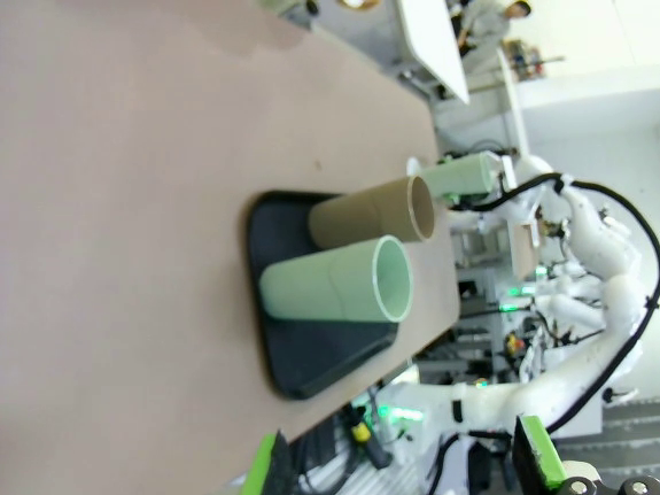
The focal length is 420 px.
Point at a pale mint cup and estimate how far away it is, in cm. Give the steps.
Pixel: (467, 175)
Edges: (455, 160), (462, 194)
Span in pixels = √((462 - 455)² + (194 - 160)²) = 35 px
Actual span ≈ 7.2 cm
Depth = focal length × actual span / span in pixels = 420 × 7.2 / 35 = 86.4 cm
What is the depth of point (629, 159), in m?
3.80
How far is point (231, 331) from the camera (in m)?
0.43
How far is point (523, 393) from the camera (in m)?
0.86
